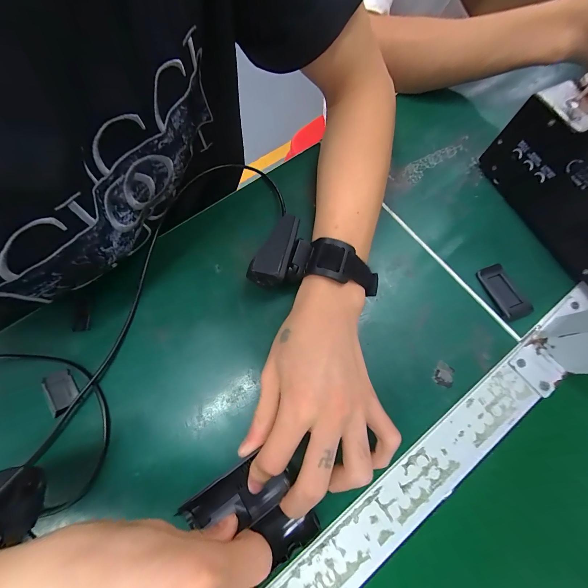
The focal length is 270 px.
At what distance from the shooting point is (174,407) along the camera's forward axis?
0.239 m

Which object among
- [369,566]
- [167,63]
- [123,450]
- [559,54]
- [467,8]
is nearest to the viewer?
[167,63]

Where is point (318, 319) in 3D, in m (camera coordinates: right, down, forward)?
(0.019, 0.020, 0.203)

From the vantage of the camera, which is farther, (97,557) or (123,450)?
(123,450)

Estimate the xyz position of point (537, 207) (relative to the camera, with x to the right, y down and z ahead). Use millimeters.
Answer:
(249, -89, 272)

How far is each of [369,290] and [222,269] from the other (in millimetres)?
144

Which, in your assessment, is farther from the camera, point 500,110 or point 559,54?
point 500,110

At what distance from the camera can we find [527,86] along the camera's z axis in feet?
1.060

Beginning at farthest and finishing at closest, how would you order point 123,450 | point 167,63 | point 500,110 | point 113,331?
point 500,110 → point 113,331 → point 123,450 → point 167,63

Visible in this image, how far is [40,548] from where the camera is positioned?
0.382 feet

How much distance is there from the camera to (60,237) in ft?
0.530

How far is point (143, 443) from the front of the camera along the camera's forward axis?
225 mm

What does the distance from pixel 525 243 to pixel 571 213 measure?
0.144ft

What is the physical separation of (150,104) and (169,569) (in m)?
0.257

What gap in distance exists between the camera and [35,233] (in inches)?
5.88

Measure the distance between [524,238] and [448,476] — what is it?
24.9 cm

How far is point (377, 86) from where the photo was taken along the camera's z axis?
248 mm

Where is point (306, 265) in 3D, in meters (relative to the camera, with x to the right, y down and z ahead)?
(0.011, -0.025, 0.229)

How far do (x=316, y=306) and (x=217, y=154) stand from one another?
20.8 cm

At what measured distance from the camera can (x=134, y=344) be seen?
24.5cm

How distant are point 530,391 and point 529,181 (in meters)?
0.203

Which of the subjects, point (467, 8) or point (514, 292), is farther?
point (467, 8)

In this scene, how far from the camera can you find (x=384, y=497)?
0.689ft
